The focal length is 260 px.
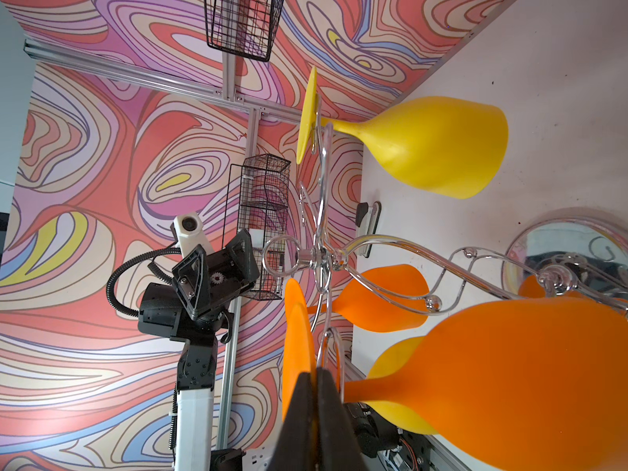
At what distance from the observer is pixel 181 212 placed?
0.769 metres

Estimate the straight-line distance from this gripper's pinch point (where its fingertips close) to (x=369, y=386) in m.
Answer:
0.042

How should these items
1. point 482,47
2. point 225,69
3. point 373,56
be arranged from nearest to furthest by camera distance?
point 482,47 → point 373,56 → point 225,69

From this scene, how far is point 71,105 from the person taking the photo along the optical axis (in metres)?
0.698

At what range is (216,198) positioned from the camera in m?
0.801

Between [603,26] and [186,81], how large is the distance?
0.869m

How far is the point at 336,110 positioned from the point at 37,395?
109.2 centimetres

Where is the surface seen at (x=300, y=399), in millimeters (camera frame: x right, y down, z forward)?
(-4, 45, 77)

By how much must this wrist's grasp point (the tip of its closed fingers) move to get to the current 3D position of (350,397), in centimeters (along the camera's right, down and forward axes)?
(1.8, 1.6, 2.2)

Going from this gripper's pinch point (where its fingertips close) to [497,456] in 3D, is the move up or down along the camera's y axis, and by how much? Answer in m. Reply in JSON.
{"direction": "down", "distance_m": 0.032}

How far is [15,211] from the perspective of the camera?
649mm

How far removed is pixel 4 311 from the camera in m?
0.633

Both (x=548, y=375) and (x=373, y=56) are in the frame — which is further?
(x=373, y=56)

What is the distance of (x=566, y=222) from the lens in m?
0.328

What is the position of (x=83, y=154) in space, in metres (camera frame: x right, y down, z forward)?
(-0.620, -0.205, 0.701)

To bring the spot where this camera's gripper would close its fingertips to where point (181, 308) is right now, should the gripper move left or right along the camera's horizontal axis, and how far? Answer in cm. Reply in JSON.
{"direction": "left", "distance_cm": 20.0}

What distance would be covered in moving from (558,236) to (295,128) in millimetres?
748

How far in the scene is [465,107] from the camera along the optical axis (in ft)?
0.710

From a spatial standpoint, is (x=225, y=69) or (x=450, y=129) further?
(x=225, y=69)

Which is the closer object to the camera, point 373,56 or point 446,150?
point 446,150

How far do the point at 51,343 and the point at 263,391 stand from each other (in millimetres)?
566

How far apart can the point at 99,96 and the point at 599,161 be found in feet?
3.437

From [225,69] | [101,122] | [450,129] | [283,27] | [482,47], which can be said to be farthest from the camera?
[101,122]

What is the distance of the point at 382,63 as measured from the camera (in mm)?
647

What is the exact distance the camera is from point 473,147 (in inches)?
8.41

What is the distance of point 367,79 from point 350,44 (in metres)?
0.121

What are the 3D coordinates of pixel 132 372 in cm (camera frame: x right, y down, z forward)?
(-49.5, 35.0, 71.4)
